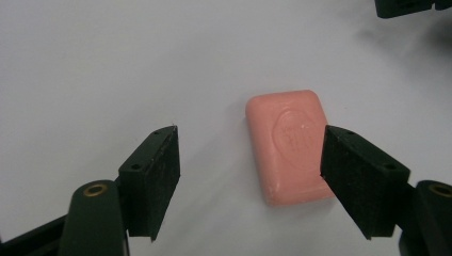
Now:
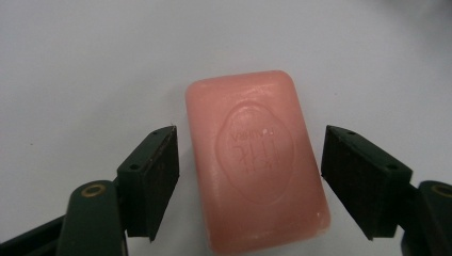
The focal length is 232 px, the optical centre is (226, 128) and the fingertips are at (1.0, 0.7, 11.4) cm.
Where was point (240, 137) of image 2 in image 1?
[287, 129]
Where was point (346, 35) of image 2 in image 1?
[352, 68]
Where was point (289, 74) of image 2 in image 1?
[315, 92]
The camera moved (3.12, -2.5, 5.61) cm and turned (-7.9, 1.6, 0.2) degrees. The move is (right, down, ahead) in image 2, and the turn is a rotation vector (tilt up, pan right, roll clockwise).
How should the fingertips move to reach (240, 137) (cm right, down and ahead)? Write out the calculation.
Match in image 1: (287, 129)
Lens distortion: small
With the camera's turn undone = (287, 129) rotated by (7.9, -1.6, -0.2) degrees = (281, 97)
Shift in x = 281 - 240 = 41 px
Pixels from centre = 281 - 226 = 55 px
Depth = (focal length * move right - pixels from centre * move ahead) / shift = (232 * 3.12 - 55 * 5.61) / 41 = (723.84 - 308.55) / 41 = 415.29 / 41 = 10.1 cm
Right of the camera = (x - centre x) * depth / focal length = (240 - 226) * 10.1 / 232 = 0.6 cm
Down from the camera = (y - centre y) * depth / focal length = (137 - 128) * 10.1 / 232 = 0.4 cm
Offset = (right, down, depth) - fingertips = (0.6, 0.4, 10.1) - (1.0, 0.7, 11.4) = (-0.4, -0.3, -1.3) cm
Between the fingers? yes
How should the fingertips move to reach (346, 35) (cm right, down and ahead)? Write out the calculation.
Match in image 1: (352, 68)
Lens distortion: small
With the camera's turn undone = (352, 68) rotated by (7.9, -1.6, -0.2) degrees = (349, 33)
Shift in x = 349 - 346 = 3 px, too small to triangulate
Estimated depth ~ 15.1 cm
Right of the camera = (x - centre x) * depth / focal length = (346 - 226) * 15.1 / 232 = 7.8 cm
Down from the camera = (y - centre y) * depth / focal length = (35 - 128) * 15.1 / 232 = -6.1 cm
Offset = (right, down, depth) - fingertips = (7.8, -6.1, 15.1) - (1.0, 0.7, 11.4) = (6.8, -6.8, 3.7) cm
Between the fingers? no
